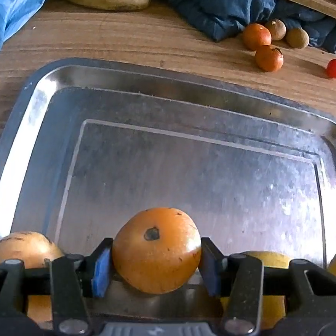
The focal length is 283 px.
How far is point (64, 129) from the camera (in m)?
0.20
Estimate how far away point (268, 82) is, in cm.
25.9
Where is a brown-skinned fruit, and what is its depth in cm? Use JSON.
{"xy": [20, 251], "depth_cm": 12.6}
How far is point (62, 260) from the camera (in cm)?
9.4
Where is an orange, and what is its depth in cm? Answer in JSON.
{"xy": [156, 250], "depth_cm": 12.7}
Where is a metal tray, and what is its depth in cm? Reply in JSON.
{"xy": [9, 156], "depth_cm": 17.6}
